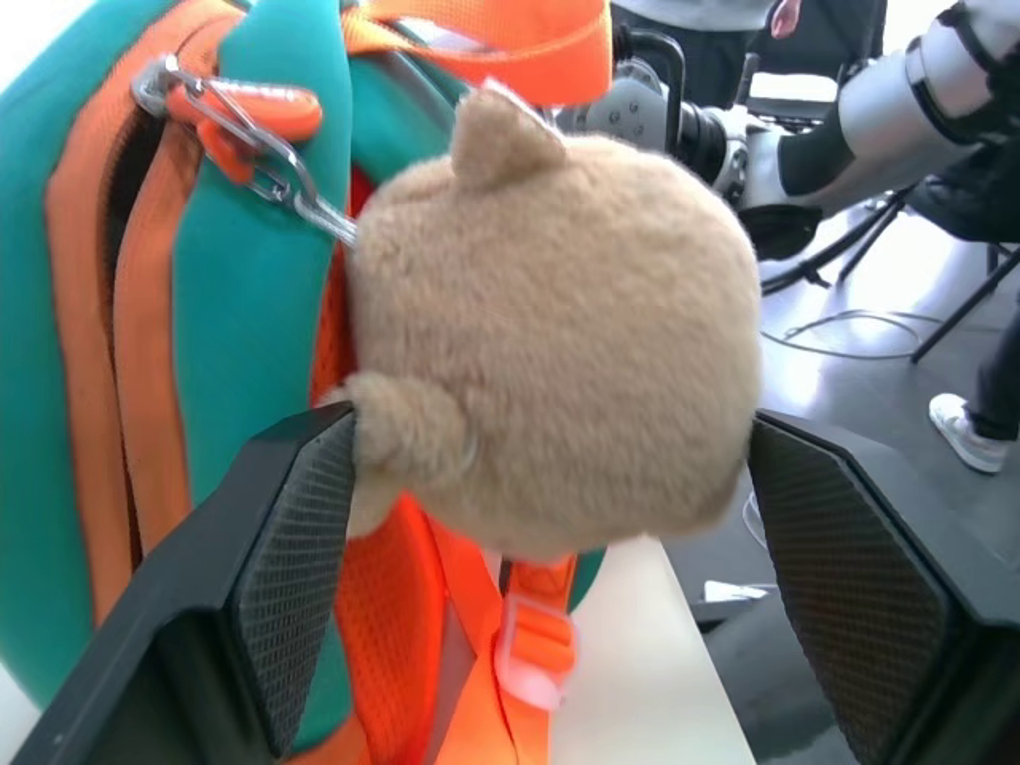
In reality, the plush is 6.6 centimetres wide.
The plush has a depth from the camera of 9.4 centimetres.
